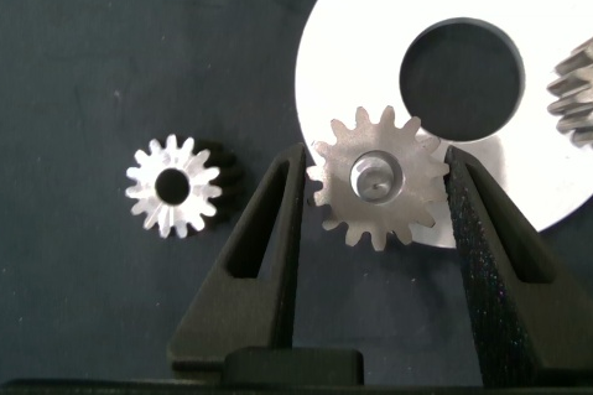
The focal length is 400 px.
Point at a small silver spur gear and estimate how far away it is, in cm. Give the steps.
Location: (173, 190)
Opposite edges: (173, 135), (173, 227)
Size in the image = 227 - 135 = 92 px
True size ≈ 3.7 cm
Distance from the camera = focal length · true size / size in the image = 400 · 3.7 / 92 = 16.1 cm
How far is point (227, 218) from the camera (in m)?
0.183
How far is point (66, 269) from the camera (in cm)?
19.6
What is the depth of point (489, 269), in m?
0.085
